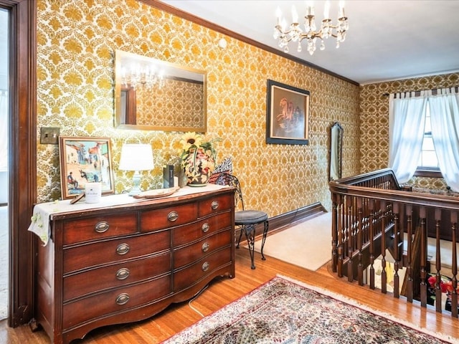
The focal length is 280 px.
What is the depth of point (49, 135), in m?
2.11
